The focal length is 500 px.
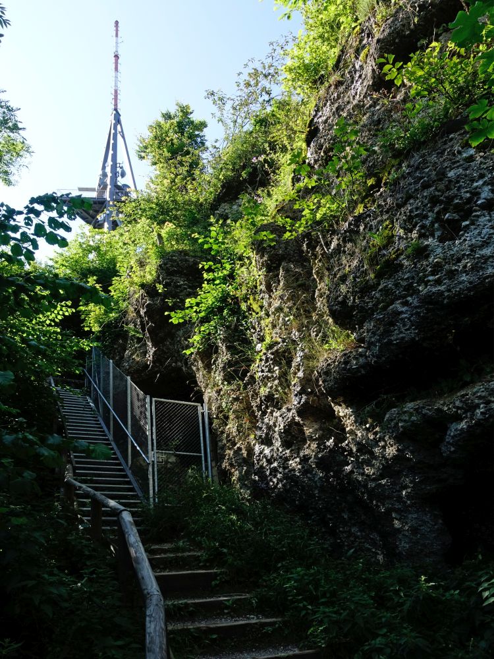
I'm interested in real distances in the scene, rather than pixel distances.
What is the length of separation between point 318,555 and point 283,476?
1299 millimetres

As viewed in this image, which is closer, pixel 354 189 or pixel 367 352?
pixel 367 352

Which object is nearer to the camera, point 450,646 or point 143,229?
point 450,646

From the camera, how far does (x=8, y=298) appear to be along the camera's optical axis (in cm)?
323

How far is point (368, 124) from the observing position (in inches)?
277

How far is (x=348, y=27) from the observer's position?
334 inches

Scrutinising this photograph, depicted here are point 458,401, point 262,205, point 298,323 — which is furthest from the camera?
point 262,205

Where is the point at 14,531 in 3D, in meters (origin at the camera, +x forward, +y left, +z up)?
(3.64, 1.68, -1.46)

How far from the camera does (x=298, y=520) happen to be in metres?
6.52

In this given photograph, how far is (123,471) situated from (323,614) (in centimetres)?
648

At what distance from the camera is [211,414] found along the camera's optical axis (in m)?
9.99

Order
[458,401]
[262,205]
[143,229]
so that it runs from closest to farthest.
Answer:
[458,401], [262,205], [143,229]

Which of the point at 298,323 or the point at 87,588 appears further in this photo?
the point at 298,323

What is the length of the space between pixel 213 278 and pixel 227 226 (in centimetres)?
310

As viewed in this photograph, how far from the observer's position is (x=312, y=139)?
8641 mm

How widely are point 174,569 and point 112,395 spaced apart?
245 inches

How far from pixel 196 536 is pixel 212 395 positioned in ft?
11.1

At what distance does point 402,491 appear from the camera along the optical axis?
5.16 m

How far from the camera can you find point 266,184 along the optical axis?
43.7ft

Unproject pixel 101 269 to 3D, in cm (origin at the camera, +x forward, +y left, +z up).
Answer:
(1972, 571, 236)

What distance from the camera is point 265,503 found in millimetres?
7145

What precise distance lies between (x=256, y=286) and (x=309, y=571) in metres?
5.02

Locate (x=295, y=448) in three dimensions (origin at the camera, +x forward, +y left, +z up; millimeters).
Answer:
(6898, -663, -1627)
